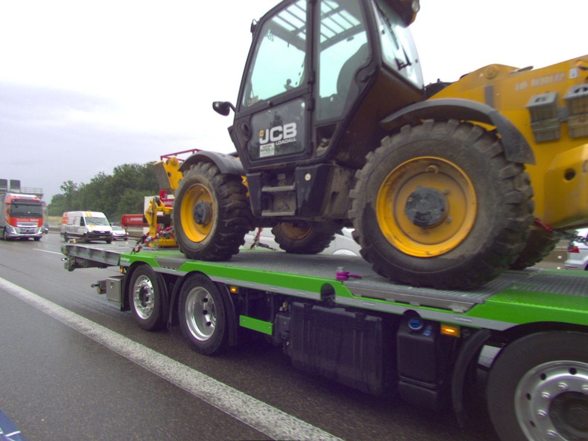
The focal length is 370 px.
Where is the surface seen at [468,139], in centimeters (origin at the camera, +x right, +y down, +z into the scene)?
(116, -53, 251)

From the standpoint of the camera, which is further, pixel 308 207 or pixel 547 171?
pixel 308 207

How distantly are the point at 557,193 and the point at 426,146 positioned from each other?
87cm

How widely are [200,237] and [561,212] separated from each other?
3.42 meters

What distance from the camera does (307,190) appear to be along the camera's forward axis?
3423 millimetres

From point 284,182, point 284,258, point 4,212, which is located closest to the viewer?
point 284,182

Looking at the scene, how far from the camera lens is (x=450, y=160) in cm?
252

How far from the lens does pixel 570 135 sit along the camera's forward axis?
2747mm

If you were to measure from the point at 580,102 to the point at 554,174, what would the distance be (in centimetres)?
67

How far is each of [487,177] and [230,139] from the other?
2.51 metres

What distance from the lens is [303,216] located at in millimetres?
3665

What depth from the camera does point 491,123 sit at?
2.61 meters

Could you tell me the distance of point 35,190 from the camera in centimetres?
6597

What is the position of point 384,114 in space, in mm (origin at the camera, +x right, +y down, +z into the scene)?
(750, -852, 3087)

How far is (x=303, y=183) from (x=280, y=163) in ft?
1.05

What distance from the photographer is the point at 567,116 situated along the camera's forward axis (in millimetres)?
2663

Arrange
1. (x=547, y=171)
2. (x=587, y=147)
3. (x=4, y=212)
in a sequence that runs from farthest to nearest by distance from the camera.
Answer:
(x=4, y=212) > (x=547, y=171) > (x=587, y=147)

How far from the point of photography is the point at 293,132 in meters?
3.33

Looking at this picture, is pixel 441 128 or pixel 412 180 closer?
pixel 441 128

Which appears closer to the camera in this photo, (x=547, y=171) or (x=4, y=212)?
(x=547, y=171)

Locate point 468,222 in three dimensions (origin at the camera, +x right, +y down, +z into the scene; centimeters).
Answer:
(112, 1, 243)

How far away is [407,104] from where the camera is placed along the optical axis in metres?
2.84

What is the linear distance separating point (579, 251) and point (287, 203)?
2.36 metres
